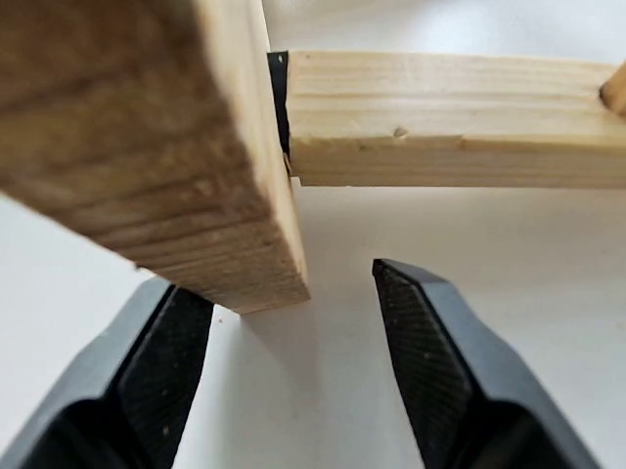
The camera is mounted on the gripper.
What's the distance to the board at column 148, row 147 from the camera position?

I'd estimate 32 mm.

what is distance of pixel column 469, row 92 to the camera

Roughly 81 mm from the viewpoint.

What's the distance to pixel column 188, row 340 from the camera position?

Approximately 74 mm.

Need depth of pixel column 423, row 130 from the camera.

Close to 76 mm.

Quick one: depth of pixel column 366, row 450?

85 mm from the camera.

